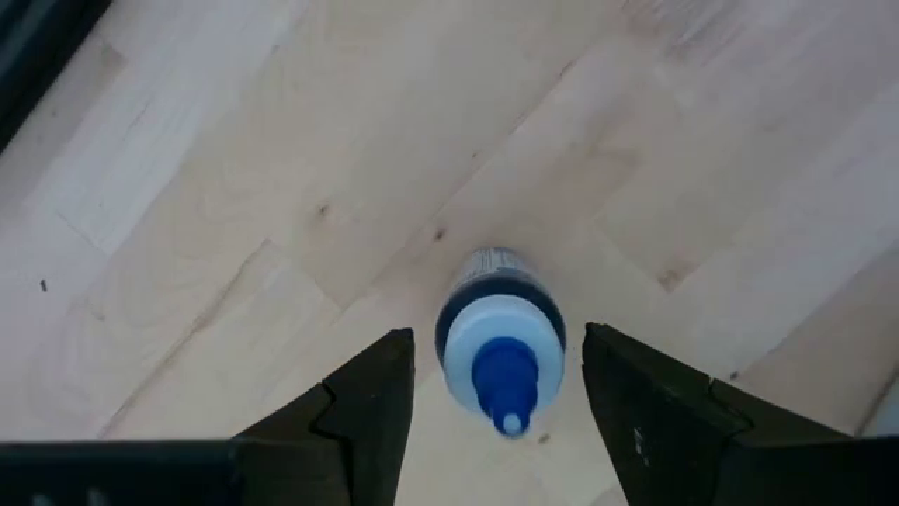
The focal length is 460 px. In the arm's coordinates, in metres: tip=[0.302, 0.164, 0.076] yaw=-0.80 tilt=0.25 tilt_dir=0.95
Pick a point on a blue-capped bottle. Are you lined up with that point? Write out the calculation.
Blue-capped bottle: pixel (502, 342)
Going straight down, the gripper lands at: (495, 336)
Error right in the picture: about 0.001 m
Error up in the picture: about 0.001 m
Picture right, in the arm's axes = (cos(yaw), sin(yaw)) = (cos(-0.80), sin(-0.80)) = (0.697, -0.717)
Picture up, in the arm's axes = (-sin(yaw), cos(yaw)) = (0.717, 0.697)
Move = error right * picture right + error up * picture up = 0.001 * (0.697, -0.717) + 0.001 * (0.717, 0.697) = (0.001, 0.000) m
Target = tip + move = (0.302, 0.164) + (0.001, 0.000) = (0.303, 0.164) m
Distance to move = sqrt(0.001^2 + 0.000^2) = 0.001 m
Lined up (within 0.02 m)? 0.001 < 0.02, so yes
